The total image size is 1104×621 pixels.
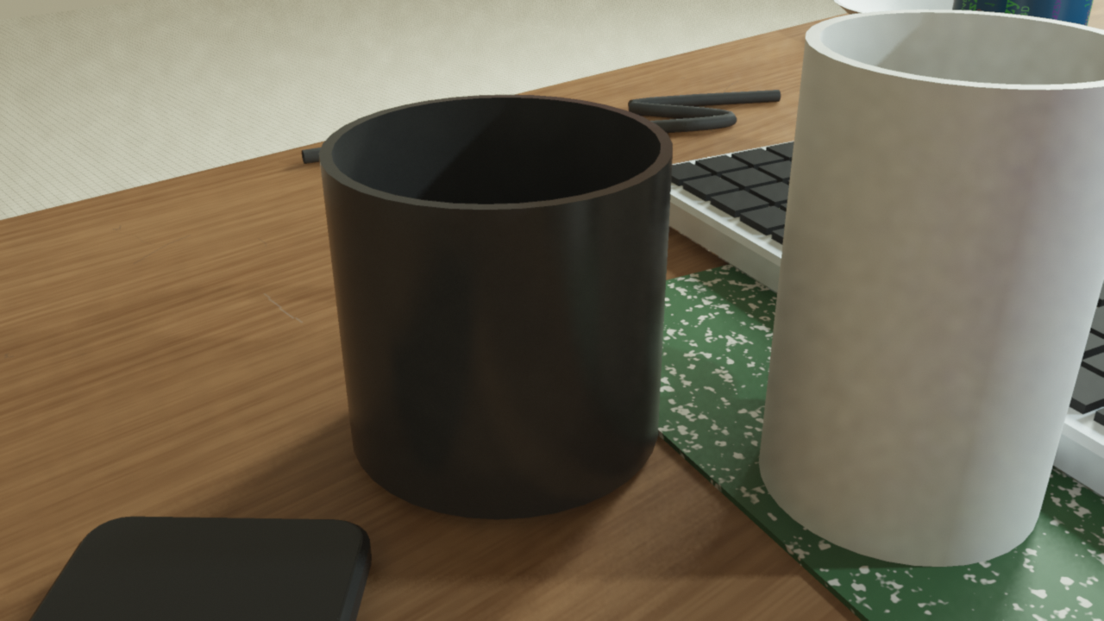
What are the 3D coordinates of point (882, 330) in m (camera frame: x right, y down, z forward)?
(0.070, 0.004, 0.216)

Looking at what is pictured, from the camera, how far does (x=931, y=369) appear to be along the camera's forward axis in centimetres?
21.5

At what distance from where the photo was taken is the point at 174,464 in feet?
0.913

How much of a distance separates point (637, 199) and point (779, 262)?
0.139m

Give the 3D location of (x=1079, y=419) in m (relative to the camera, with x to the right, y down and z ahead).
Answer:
(0.138, 0.029, 0.267)

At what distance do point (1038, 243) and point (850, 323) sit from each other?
40mm

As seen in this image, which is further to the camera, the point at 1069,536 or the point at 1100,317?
the point at 1100,317

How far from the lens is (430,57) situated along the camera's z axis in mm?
3506

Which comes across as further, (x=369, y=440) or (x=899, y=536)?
(x=369, y=440)

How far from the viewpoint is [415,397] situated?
243 millimetres

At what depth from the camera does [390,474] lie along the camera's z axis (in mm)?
260

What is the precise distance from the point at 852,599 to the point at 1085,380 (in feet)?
0.338

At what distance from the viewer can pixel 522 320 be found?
0.229m

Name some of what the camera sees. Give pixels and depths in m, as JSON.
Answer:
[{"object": "mug", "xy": [500, 299], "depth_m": 0.226}]

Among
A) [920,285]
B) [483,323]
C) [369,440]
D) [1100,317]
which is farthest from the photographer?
[1100,317]

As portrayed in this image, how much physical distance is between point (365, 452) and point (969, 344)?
0.149 metres

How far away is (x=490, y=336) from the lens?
230 mm

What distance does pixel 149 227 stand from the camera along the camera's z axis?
42.4 cm
